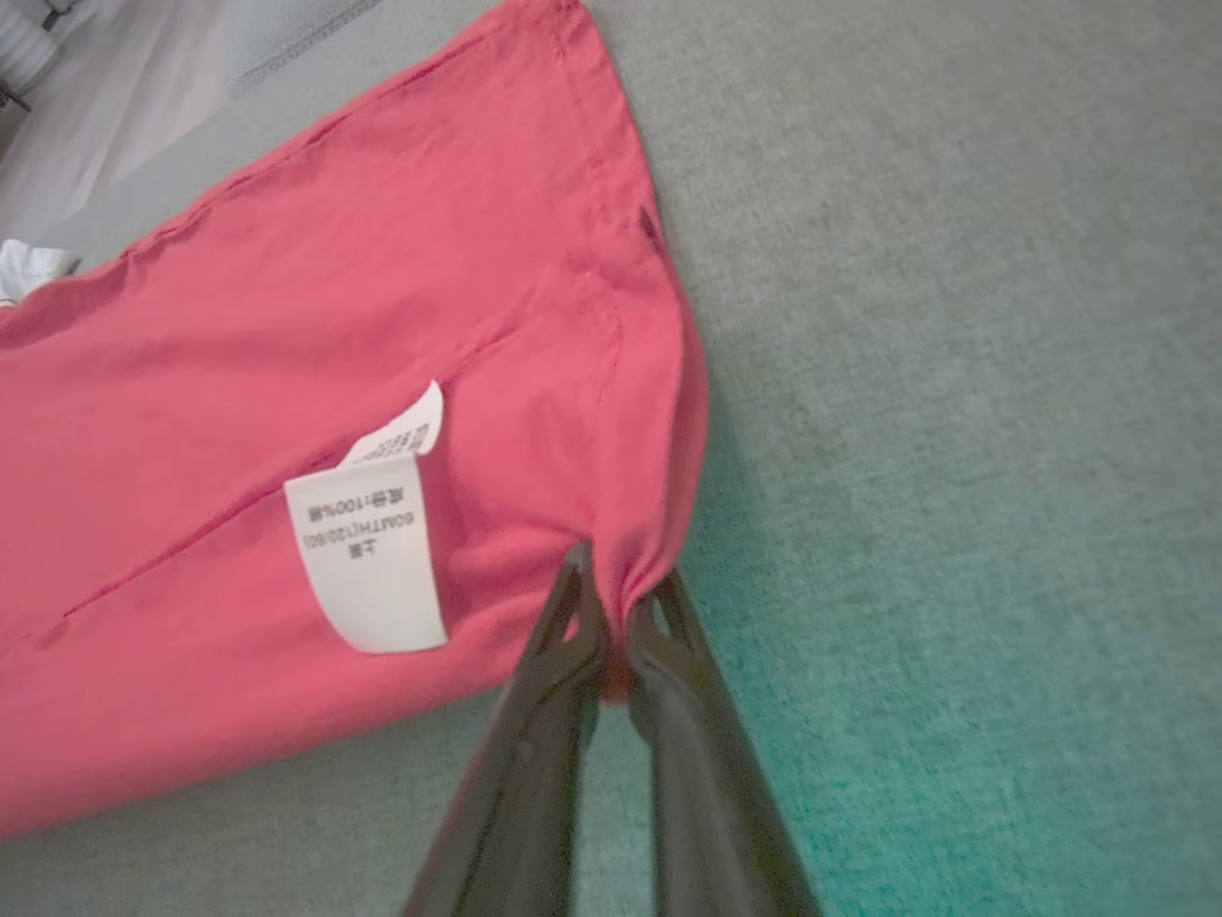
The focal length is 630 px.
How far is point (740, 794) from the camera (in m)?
0.061
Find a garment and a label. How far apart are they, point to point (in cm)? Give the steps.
Garment: pixel (429, 250), depth ≈ 18.0 cm
Label: pixel (355, 504), depth ≈ 11.1 cm
Offset across the image ≈ 7.4 cm
Depth offset = 18.0 − 11.1 = 6.9 cm
Distance = √(offset across the image² + depth offset²) = √(7.4² + 6.9²) = 10.1 cm
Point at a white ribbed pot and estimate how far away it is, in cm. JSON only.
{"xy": [15, 65], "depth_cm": 228.2}
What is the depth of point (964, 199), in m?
0.134
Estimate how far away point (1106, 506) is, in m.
0.107
